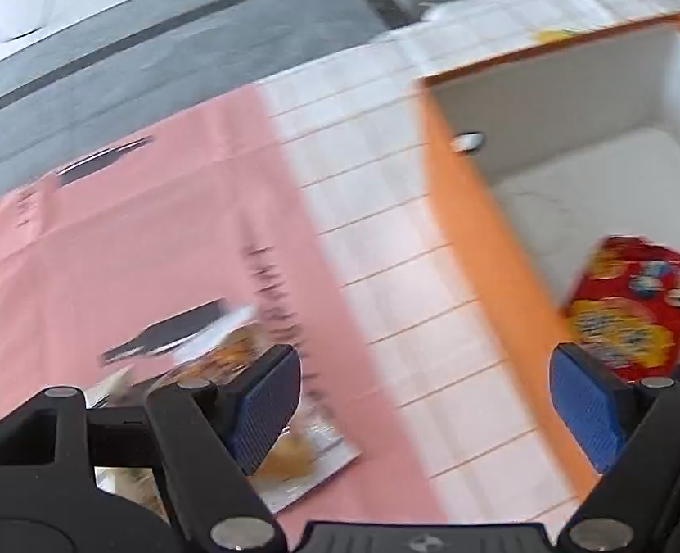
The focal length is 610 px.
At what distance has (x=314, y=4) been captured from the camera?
1317 mm

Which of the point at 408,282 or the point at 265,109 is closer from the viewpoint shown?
the point at 408,282

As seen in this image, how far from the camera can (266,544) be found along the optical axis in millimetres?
63

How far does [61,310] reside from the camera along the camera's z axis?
444 millimetres

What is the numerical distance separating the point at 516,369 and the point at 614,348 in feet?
0.196

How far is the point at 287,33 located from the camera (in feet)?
4.166

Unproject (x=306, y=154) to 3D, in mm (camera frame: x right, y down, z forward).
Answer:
(-28, -97, 484)

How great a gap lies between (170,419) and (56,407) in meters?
0.019

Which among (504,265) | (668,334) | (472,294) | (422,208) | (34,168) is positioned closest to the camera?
(504,265)

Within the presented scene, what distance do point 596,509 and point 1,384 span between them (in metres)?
0.464

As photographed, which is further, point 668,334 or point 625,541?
point 668,334

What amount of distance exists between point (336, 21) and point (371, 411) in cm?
110.4

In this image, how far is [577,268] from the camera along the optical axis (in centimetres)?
38.6

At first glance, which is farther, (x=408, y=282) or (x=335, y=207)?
(x=335, y=207)

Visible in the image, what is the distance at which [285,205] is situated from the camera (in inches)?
18.09

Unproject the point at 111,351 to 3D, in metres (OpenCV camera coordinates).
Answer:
(-0.165, 0.056, 0.417)

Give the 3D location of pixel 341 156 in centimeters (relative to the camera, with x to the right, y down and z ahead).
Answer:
(0.1, -9.3, 47.4)

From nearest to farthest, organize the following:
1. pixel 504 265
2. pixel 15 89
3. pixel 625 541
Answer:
pixel 625 541 → pixel 504 265 → pixel 15 89

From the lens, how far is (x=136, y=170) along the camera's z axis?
0.509m

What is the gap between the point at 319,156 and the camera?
0.480m

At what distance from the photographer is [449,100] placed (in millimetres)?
362

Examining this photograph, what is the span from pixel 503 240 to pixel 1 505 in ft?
0.833

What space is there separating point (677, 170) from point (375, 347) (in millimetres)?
267
